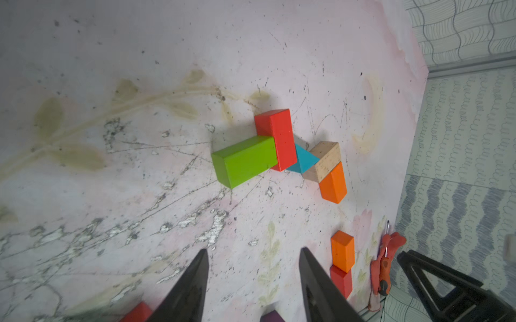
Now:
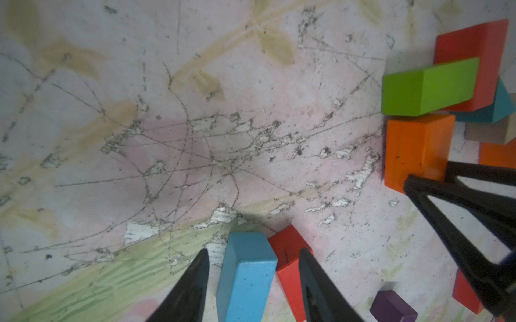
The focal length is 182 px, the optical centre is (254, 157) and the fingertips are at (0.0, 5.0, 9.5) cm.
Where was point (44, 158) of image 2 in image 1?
out of view
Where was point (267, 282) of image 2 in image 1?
out of view
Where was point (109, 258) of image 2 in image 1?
out of view
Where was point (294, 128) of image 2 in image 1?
[123, 218]
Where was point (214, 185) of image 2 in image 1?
[21, 303]
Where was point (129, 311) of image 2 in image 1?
out of view
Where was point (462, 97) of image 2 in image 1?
[269, 165]
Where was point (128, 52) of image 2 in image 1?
out of view
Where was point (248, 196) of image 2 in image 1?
[75, 296]
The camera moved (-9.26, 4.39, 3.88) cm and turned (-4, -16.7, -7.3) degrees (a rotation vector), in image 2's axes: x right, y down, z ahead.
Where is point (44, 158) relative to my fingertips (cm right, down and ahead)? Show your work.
Same point in image 1: out of view, so can't triangulate
Depth by eye ≈ 9.2 cm
Right of the camera = (x − centre x) × depth ÷ focal length = (44 − 254) × 9.2 ÷ 182 = -10.6 cm
Down from the camera = (y − centre y) × depth ÷ focal length = (158 − 157) × 9.2 ÷ 182 = 0.1 cm
From the fingertips = (right, down, depth) − fingertips = (-10.6, 0.1, 9.2) − (0.0, 5.0, 9.5) = (-10.6, -4.9, -0.3) cm
Between the fingers? no
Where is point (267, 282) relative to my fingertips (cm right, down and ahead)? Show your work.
Same point in image 1: out of view, so can't triangulate
Depth by eye ≈ 12.1 cm
Right of the camera ≈ 0.8 cm
Down from the camera ≈ 7.8 cm
From the fingertips = (right, down, depth) − fingertips = (0.8, 7.8, 12.1) − (0.0, 5.0, 9.5) = (0.8, 2.8, 2.6) cm
Between the fingers? no
